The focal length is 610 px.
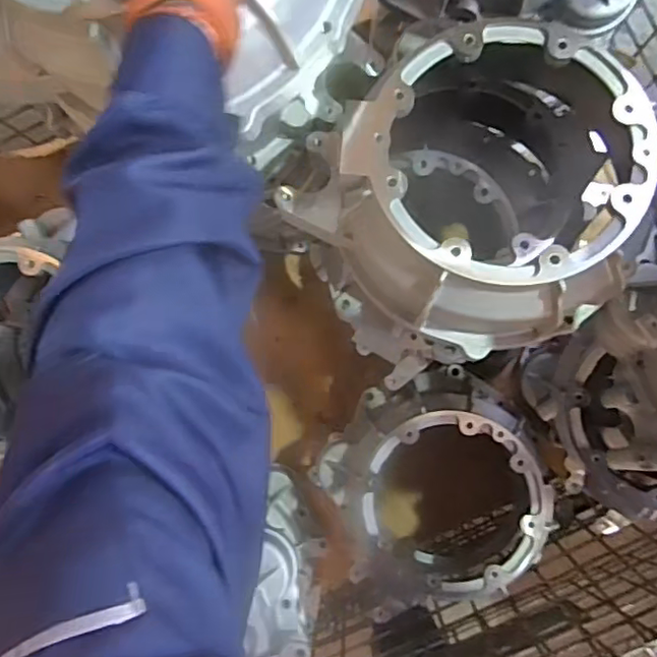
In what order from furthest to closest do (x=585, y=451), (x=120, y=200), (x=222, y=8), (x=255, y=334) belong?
(x=255, y=334)
(x=585, y=451)
(x=222, y=8)
(x=120, y=200)

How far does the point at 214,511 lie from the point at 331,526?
85.8 centimetres

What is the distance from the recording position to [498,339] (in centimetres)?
61.8

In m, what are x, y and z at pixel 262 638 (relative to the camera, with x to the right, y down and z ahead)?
(-0.079, 0.371, 0.729)

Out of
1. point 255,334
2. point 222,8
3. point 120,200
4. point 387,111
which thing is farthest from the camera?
point 255,334

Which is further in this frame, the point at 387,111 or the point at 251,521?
the point at 387,111

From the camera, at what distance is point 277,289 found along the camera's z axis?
3.529 ft

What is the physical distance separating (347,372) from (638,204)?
0.635 metres

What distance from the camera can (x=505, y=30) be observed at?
551 millimetres

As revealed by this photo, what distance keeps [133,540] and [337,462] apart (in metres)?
0.715

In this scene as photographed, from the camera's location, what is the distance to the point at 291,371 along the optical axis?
1.070 meters

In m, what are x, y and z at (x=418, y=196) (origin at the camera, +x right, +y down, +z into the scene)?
(0.156, -0.228, 1.055)

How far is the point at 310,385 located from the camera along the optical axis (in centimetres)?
107.0

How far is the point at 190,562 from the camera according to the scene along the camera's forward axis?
226mm

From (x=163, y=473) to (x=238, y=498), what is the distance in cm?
6.3

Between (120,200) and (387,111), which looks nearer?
(120,200)

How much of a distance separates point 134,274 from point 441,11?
554 mm

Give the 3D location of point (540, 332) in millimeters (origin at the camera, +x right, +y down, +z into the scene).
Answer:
(207, 3, 594)

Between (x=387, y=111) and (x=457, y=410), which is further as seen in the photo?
(x=457, y=410)

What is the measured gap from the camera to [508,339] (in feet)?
2.022

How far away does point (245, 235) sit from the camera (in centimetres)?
32.3

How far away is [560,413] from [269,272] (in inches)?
20.90

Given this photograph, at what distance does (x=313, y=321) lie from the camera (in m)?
1.085
